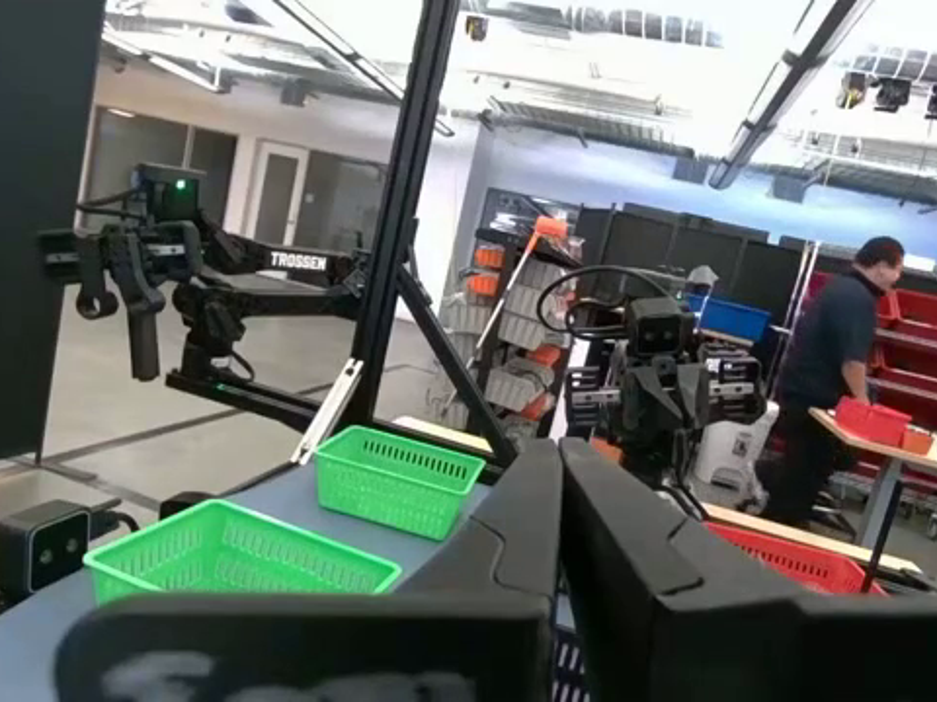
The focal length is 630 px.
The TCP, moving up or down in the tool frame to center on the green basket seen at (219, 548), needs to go 22.1 cm down.
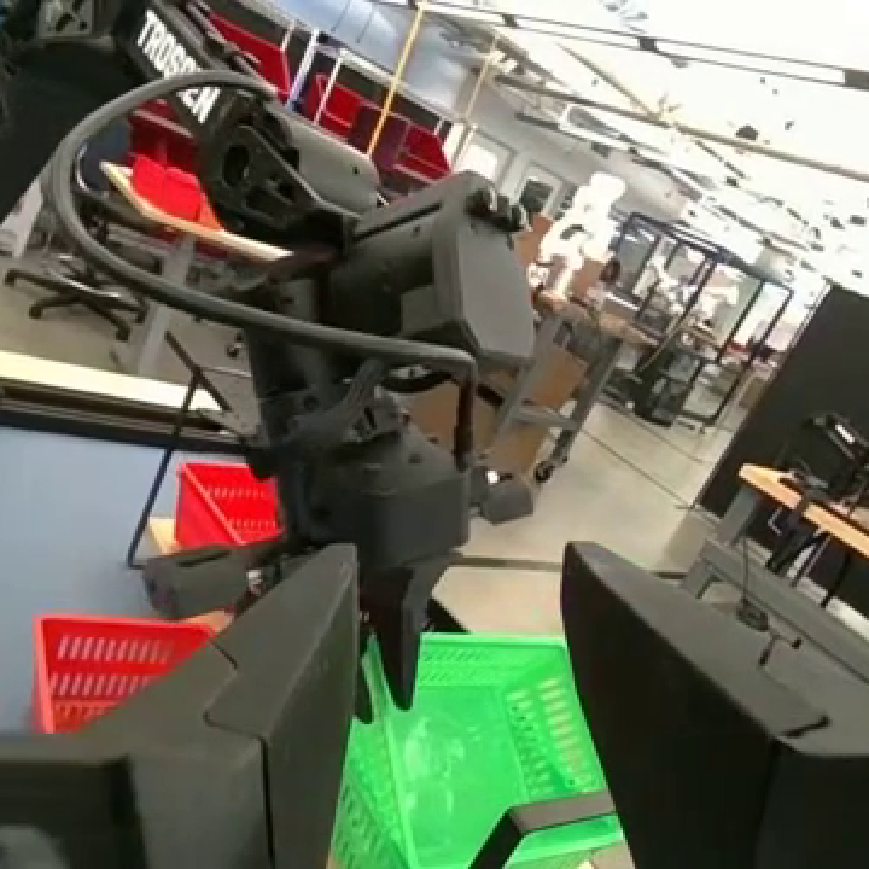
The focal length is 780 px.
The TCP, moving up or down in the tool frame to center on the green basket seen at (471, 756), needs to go 28.6 cm down.
